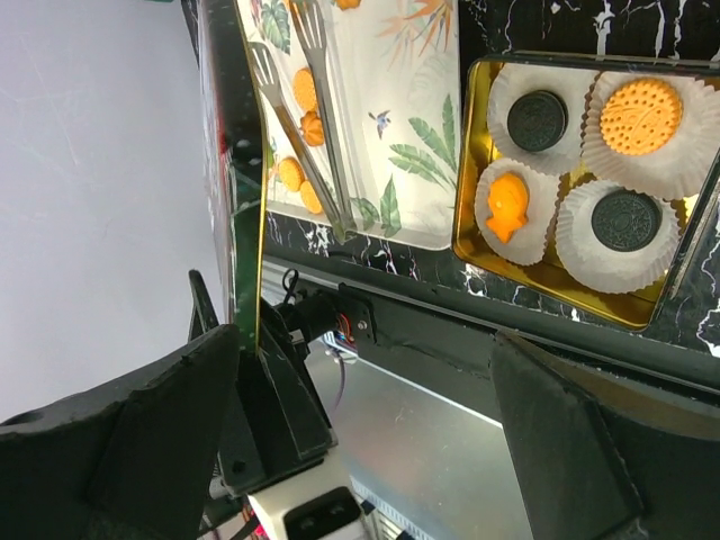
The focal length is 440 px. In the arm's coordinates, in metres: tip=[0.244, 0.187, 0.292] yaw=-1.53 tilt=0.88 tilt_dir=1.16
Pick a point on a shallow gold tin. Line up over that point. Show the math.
Shallow gold tin: pixel (631, 309)
Spot straight below the gripper: (636, 172)
Error right in the image ~ 0.029 m
Error up in the image ~ -0.089 m
Image right, in the arm's axes = (cos(yaw), sin(yaw)) = (cos(-1.53), sin(-1.53)) = (0.041, -0.999)
Image up, in the arm's axes = (-sin(yaw), cos(yaw)) = (0.999, 0.041)
Move = error right * image right + error up * image up = 0.029 * (0.041, -0.999) + (-0.089) * (0.999, 0.041) = (-0.088, -0.033) m
Goal = tip + move = (0.244, 0.187) + (-0.088, -0.033) = (0.156, 0.154) m
Length of the move = sqrt((-0.088)**2 + (-0.033)**2) = 0.094 m
Lined up before moving (within 0.02 m)? 0.094 >= 0.02, so no
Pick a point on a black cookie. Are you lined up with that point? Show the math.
Black cookie: pixel (538, 115)
Spot straight below the gripper: (636, 172)
Error right in the image ~ -0.078 m
Error up in the image ~ 0.028 m
Image right, in the arm's axes = (cos(yaw), sin(yaw)) = (cos(-1.53), sin(-1.53)) = (0.041, -0.999)
Image up, in the arm's axes = (-sin(yaw), cos(yaw)) = (0.999, 0.041)
Move = error right * image right + error up * image up = -0.078 * (0.041, -0.999) + 0.028 * (0.999, 0.041) = (0.025, 0.079) m
Goal = tip + move = (0.244, 0.187) + (0.025, 0.079) = (0.269, 0.266) m
Length of the move = sqrt(0.025**2 + 0.079**2) = 0.083 m
Lined up (within 0.02 m)? 0.083 >= 0.02, so no
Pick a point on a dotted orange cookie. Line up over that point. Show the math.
Dotted orange cookie: pixel (641, 115)
Spot straight below the gripper: (636, 172)
Error right in the image ~ -0.006 m
Error up in the image ~ 0.037 m
Image right, in the arm's axes = (cos(yaw), sin(yaw)) = (cos(-1.53), sin(-1.53)) = (0.041, -0.999)
Image up, in the arm's axes = (-sin(yaw), cos(yaw)) = (0.999, 0.041)
Move = error right * image right + error up * image up = -0.006 * (0.041, -0.999) + 0.037 * (0.999, 0.041) = (0.037, 0.008) m
Goal = tip + move = (0.244, 0.187) + (0.037, 0.008) = (0.281, 0.195) m
Length of the move = sqrt(0.037**2 + 0.008**2) = 0.038 m
Lined up before moving (within 0.02 m)? 0.038 >= 0.02, so no
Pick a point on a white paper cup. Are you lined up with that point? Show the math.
White paper cup: pixel (523, 250)
Spot straight below the gripper: (636, 172)
Error right in the image ~ -0.070 m
Error up in the image ~ -0.085 m
Image right, in the arm's axes = (cos(yaw), sin(yaw)) = (cos(-1.53), sin(-1.53)) = (0.041, -0.999)
Image up, in the arm's axes = (-sin(yaw), cos(yaw)) = (0.999, 0.041)
Move = error right * image right + error up * image up = -0.070 * (0.041, -0.999) + (-0.085) * (0.999, 0.041) = (-0.088, 0.066) m
Goal = tip + move = (0.244, 0.187) + (-0.088, 0.066) = (0.156, 0.253) m
Length of the move = sqrt((-0.088)**2 + 0.066**2) = 0.110 m
Lined up (within 0.02 m)? 0.110 >= 0.02, so no
